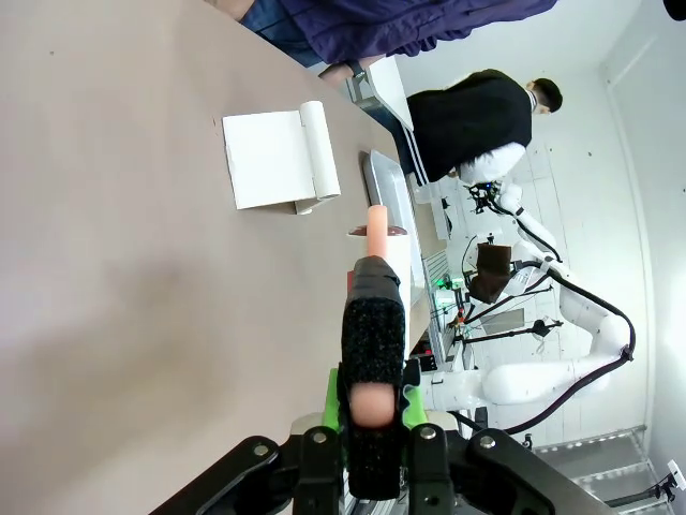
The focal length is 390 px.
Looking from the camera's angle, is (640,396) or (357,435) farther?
(640,396)

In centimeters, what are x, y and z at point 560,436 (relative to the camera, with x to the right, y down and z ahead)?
(255.8, 193.4, 361.1)

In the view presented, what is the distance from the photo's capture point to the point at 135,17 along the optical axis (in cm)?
29.0

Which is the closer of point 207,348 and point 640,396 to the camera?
point 207,348

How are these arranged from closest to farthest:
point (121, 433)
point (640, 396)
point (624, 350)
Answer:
1. point (121, 433)
2. point (624, 350)
3. point (640, 396)

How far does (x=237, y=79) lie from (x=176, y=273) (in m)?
0.269

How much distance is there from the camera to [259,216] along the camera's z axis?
17.59 inches

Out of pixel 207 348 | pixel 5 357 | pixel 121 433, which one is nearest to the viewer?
pixel 5 357

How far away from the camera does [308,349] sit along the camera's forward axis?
19.46 inches

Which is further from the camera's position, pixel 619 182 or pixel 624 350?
pixel 619 182

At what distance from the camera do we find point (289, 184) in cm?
42.6

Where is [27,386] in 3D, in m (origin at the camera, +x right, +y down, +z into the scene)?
(-0.186, 0.073, 0.174)

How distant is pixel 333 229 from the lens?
2.078ft

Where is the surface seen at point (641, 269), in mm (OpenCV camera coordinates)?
(3268, 42, 3237)

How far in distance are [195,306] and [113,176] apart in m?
0.137

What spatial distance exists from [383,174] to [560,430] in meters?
4.204

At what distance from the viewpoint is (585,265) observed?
3.461 meters

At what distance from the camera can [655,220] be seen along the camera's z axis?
2.961 meters

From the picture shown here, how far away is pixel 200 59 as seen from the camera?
1.250 ft

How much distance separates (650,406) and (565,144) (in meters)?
3.123

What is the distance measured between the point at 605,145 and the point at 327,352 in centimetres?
426.3

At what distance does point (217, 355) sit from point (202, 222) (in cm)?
12.8

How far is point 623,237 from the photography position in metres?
3.308
